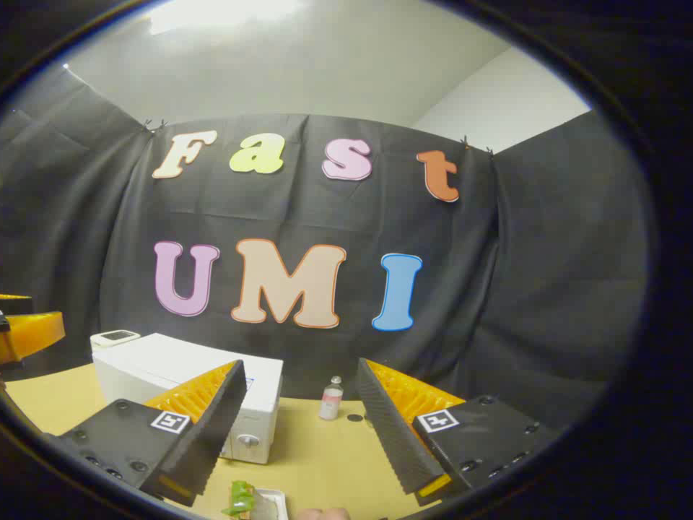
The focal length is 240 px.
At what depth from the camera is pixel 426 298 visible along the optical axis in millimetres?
799

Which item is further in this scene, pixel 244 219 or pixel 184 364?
pixel 244 219

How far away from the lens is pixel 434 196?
0.85 meters

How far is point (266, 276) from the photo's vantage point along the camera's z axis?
0.73 m

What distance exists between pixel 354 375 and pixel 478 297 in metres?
0.58

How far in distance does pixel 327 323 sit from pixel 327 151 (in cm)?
73.9

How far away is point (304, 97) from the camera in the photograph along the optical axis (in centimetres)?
139.1

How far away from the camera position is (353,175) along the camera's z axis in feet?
2.70

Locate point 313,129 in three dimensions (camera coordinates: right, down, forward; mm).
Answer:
(-114, -642, 844)

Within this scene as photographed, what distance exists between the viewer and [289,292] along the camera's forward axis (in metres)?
0.73

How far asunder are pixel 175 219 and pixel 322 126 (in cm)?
76.6

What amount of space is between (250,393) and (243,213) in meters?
0.66

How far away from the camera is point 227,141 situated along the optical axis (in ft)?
2.59

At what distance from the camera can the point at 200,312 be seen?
677 mm

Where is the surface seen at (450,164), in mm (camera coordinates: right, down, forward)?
(490, -484, 890)

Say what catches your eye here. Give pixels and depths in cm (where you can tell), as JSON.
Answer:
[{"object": "little bottle", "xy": [332, 399], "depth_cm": 57.6}, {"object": "table", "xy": [310, 462]}]
